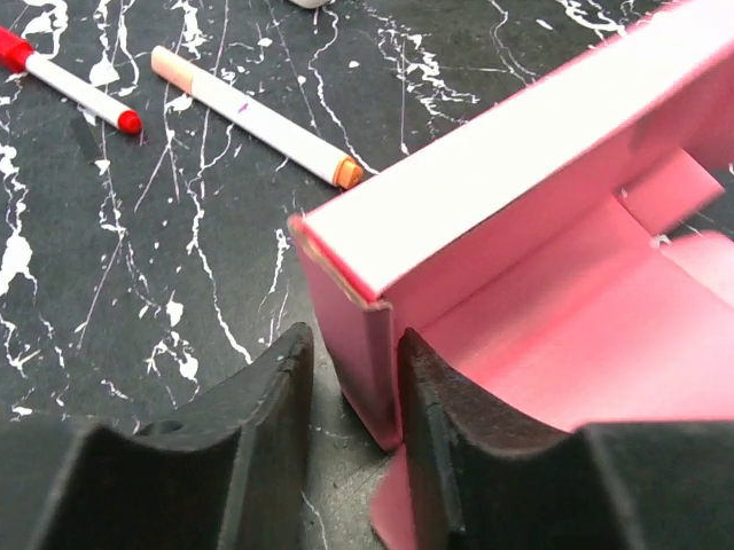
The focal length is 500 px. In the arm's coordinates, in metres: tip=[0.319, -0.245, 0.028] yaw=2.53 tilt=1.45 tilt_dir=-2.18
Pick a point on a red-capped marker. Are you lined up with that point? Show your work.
Red-capped marker: at (7, 48)
Where the gripper would land if it went straight down: (353, 338)
Offset right in the image: about -0.165 m
Offset up in the image: about 0.152 m
Image right, in the arm's axes = (cos(yaw), sin(yaw)) = (cos(2.53), sin(2.53)) = (-0.819, 0.574)
Image up, in the arm's axes = (-sin(yaw), cos(yaw)) = (-0.574, -0.819)
Move = offset right * image right + offset up * image up = -0.165 * (-0.819, 0.574) + 0.152 * (-0.574, -0.819) = (0.048, -0.219) m
Goal = tip + move = (0.319, -0.245) + (0.048, -0.219) = (0.367, -0.464) m
Distance to move = sqrt(0.048^2 + (-0.219)^2) = 0.224 m
Lined up (within 0.02 m)? 0.224 >= 0.02, so no
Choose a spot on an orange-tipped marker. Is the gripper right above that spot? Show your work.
Orange-tipped marker: at (332, 165)
Where the gripper would land if it went straight down: (353, 338)
Offset right in the image: about -0.009 m
Offset up in the image: about 0.076 m
Image right, in the arm's axes = (cos(yaw), sin(yaw)) = (cos(2.53), sin(2.53)) = (-0.819, 0.574)
Image up, in the arm's axes = (-sin(yaw), cos(yaw)) = (-0.574, -0.819)
Move = offset right * image right + offset up * image up = -0.009 * (-0.819, 0.574) + 0.076 * (-0.574, -0.819) = (-0.036, -0.067) m
Goal = tip + move = (0.319, -0.245) + (-0.036, -0.067) = (0.283, -0.312) m
Distance to move = sqrt((-0.036)^2 + (-0.067)^2) = 0.076 m
Lined up (within 0.02 m)? 0.076 >= 0.02, so no
